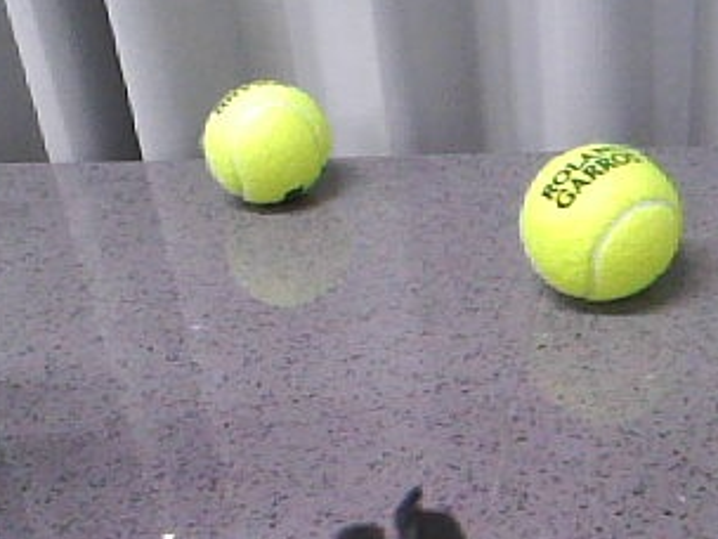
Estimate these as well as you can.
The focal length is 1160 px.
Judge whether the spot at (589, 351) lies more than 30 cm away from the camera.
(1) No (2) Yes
2
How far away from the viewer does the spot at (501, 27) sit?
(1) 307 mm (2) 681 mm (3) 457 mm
2
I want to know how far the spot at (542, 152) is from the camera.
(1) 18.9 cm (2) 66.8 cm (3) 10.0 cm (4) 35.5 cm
2
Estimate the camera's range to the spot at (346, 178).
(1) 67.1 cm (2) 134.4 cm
1
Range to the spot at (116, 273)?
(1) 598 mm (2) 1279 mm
1
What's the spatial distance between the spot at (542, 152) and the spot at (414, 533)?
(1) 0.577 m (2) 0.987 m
1
